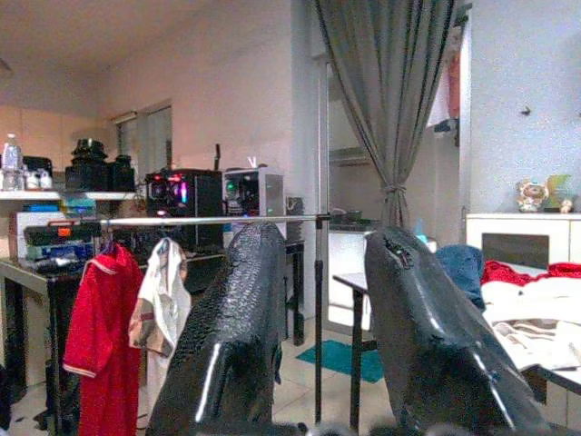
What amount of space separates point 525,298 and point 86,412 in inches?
41.71

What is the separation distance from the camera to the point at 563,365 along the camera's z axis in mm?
525

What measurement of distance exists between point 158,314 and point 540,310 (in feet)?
2.850

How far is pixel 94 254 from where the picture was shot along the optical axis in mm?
1032

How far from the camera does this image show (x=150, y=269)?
3.392ft

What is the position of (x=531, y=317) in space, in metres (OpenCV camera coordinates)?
(0.381, 0.161, 0.595)

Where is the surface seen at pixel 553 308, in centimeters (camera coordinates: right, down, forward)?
(40.5, 14.3, 57.9)

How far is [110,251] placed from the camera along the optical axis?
3.439 ft

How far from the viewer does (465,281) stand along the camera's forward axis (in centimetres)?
85.3

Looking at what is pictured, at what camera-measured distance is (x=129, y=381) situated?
102.4cm

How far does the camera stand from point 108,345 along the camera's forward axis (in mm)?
954

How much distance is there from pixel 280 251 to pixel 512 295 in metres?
0.794

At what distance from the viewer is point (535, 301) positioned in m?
0.614

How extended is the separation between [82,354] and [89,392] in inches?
5.02

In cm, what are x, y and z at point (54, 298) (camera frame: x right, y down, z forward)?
(-82.1, 27.7, 125.8)

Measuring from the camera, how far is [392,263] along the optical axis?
0.269 feet
